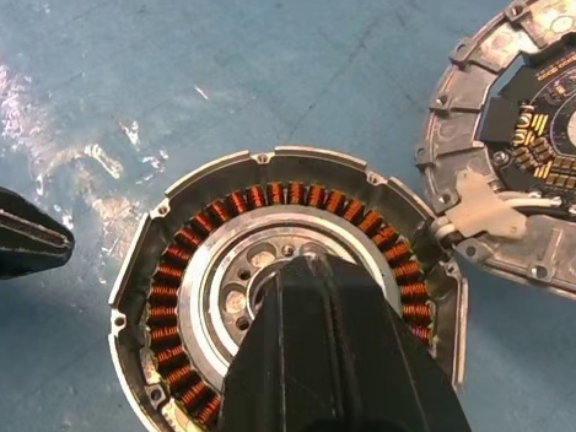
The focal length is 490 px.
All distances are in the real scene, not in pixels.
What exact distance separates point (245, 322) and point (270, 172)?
48 millimetres

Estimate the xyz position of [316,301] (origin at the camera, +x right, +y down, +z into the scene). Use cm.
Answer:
(0.4, 1.3, 7.6)

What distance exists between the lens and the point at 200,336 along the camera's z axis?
0.13m

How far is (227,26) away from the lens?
228 millimetres

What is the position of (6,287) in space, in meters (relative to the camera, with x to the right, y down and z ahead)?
(-0.097, 0.025, 0.162)

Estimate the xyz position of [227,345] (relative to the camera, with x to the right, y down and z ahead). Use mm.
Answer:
(-16, 34, 125)

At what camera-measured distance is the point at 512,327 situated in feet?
0.53

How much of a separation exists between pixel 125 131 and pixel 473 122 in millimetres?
131

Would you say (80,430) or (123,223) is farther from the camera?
(123,223)

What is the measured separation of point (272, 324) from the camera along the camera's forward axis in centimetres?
7.4

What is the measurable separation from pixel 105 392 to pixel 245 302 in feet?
0.18

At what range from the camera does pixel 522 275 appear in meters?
0.12

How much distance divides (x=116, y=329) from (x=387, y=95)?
0.15 metres

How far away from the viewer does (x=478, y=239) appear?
0.14 meters

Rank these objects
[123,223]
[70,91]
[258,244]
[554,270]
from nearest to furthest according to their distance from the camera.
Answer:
1. [554,270]
2. [258,244]
3. [123,223]
4. [70,91]

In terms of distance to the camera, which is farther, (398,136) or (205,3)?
(205,3)

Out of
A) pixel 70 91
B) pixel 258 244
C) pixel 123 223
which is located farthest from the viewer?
pixel 70 91

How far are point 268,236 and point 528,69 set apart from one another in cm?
9.1

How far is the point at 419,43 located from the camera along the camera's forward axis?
0.737ft

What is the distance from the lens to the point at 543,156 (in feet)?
0.44

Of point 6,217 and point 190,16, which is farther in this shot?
point 190,16

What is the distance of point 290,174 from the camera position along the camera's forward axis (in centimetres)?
15.4

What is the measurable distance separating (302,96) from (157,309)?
0.12 m
